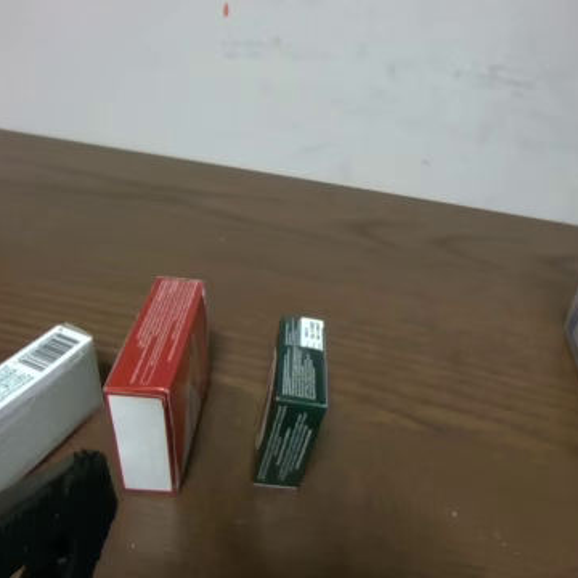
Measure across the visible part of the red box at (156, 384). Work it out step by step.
True span ≈ 10.9 cm
Endpoints: (128, 489), (185, 280)
Span in pixels = √((185 − 128)² + (489 − 280)²) = 217 px
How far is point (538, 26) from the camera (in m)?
0.493
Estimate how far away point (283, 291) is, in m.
0.419
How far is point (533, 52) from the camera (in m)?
0.505
